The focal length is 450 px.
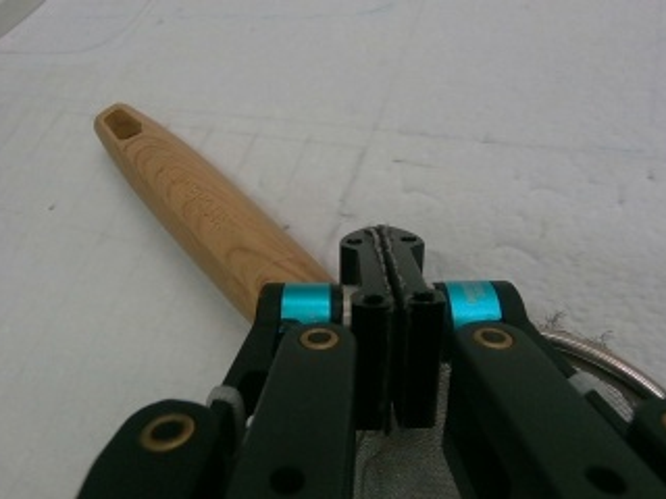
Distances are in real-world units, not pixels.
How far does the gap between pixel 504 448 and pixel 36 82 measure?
0.24 meters

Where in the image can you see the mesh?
(390, 450)

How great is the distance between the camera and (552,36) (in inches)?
5.60

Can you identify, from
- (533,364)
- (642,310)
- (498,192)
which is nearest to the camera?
(533,364)

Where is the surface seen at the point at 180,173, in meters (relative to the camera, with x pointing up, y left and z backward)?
(0.022, 0.044, -0.130)

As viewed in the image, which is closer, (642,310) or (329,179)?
(642,310)

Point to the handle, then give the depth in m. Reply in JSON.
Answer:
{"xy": [192, 202], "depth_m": 0.120}

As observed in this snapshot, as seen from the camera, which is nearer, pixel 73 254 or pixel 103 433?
pixel 103 433

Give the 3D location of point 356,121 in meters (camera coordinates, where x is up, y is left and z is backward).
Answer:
(0.041, -0.008, -0.146)

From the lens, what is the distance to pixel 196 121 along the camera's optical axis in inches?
6.50

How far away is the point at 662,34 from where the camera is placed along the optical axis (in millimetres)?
132

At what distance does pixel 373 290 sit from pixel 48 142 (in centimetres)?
16.7

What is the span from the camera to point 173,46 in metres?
0.19

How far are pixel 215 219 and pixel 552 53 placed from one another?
114 millimetres

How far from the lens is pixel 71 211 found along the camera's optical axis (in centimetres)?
16.0

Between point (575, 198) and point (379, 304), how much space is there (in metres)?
0.07

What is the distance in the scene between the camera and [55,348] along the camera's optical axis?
5.31 inches

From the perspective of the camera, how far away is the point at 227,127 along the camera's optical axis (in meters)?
0.16

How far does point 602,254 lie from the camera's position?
0.354ft
